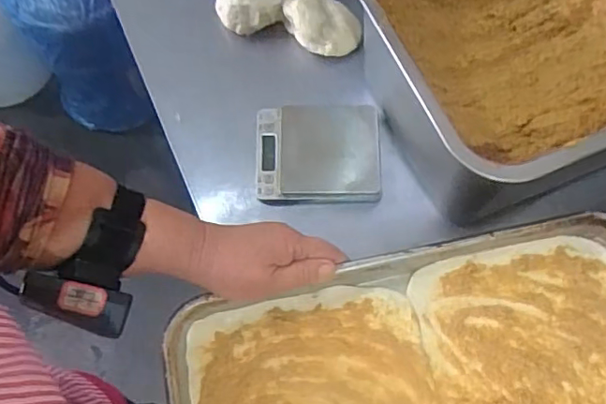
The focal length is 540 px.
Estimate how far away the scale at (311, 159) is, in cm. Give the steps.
Opposite edges: (255, 153), (380, 153)
Actual size ≈ 12.7 cm
Size in the image = 380 - 255 = 125 px
Distance from the camera = focal length · actual size / size in the image = 540 · 12.7 / 125 = 54.9 cm
